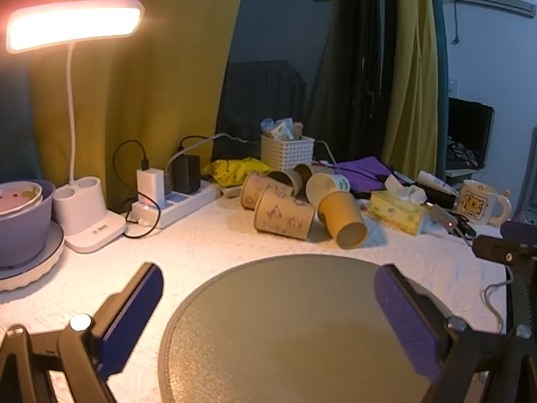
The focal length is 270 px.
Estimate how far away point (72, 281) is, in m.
0.249
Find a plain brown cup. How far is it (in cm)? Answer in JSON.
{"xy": [342, 215], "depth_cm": 39.1}
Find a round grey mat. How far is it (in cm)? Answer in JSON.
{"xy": [294, 365], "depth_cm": 19.5}
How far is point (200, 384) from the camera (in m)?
0.167
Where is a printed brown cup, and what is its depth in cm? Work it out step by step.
Pixel: (283, 213)
Edges: (256, 207), (312, 221)
Size in the image = sqrt((312 - 256)**2 + (221 - 207)**2) = 58 px
Physical size ~ 8.6 cm
Distance from the camera = focal length * physical size / size in the image = 270 * 8.6 / 58 = 40.0 cm
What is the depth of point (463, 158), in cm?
140.2
